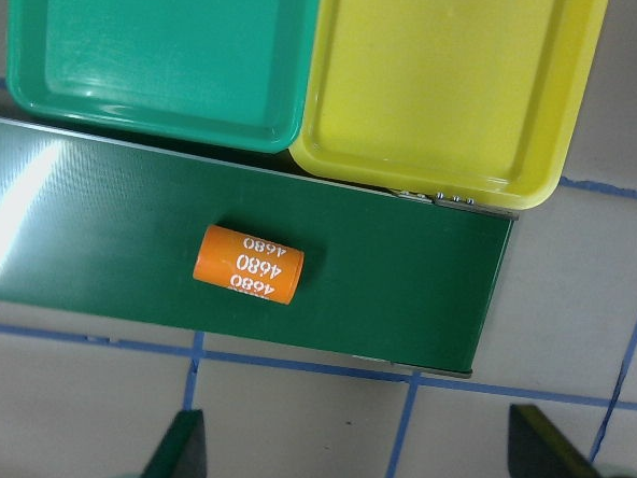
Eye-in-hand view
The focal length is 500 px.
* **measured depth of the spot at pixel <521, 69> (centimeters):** 47.6
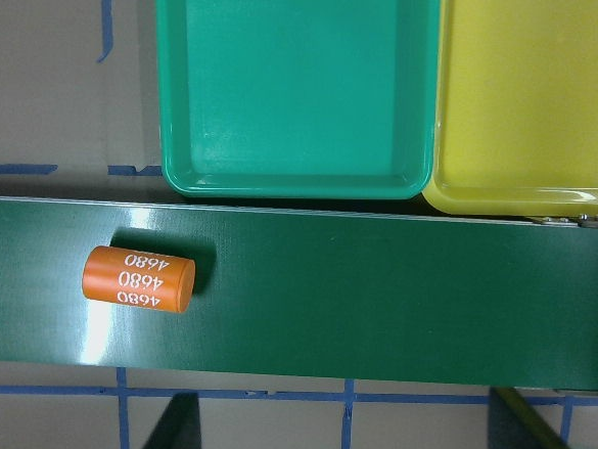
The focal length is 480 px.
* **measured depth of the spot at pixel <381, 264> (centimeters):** 41.2
